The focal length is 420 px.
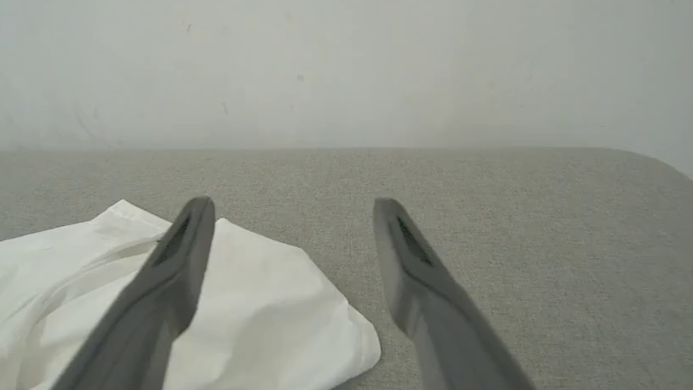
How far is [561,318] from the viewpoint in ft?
1.024

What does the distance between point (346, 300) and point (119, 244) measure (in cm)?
17.3

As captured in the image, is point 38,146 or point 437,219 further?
point 38,146

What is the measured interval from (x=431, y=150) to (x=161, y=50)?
0.404 meters

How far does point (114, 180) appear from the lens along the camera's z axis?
0.447m

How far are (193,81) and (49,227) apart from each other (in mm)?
303

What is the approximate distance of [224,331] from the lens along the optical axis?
0.236m

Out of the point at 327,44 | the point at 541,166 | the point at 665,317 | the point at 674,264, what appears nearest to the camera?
the point at 665,317

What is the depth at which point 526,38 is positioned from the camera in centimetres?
54.0

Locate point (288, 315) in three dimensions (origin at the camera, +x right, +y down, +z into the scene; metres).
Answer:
(-0.037, 0.075, 0.262)

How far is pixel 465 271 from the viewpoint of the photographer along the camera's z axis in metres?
0.341

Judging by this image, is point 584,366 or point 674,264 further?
point 674,264

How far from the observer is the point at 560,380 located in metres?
0.278

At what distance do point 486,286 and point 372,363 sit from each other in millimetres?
110

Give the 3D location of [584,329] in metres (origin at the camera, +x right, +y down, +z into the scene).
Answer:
(0.160, 0.091, 0.306)

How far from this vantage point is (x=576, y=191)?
432mm

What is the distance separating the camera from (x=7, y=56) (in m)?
0.573
